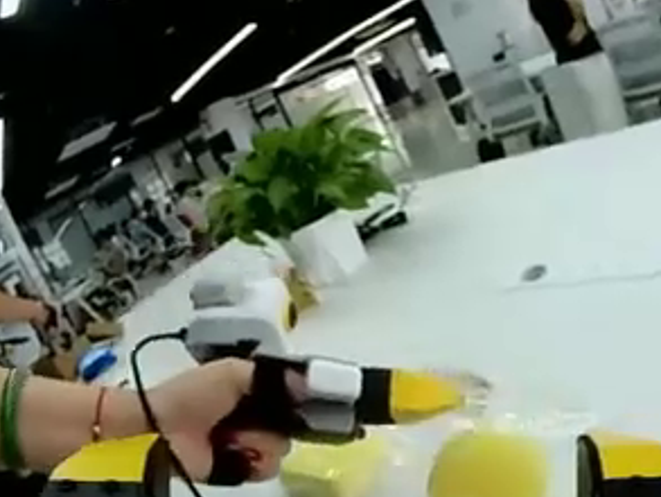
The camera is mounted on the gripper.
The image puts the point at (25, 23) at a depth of 281.7 cm.
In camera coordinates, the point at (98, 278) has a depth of 531.3 cm.
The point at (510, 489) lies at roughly 23.7 cm from the camera.
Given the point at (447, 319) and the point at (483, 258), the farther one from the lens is the point at (483, 258).
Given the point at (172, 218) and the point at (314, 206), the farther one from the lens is the point at (172, 218).
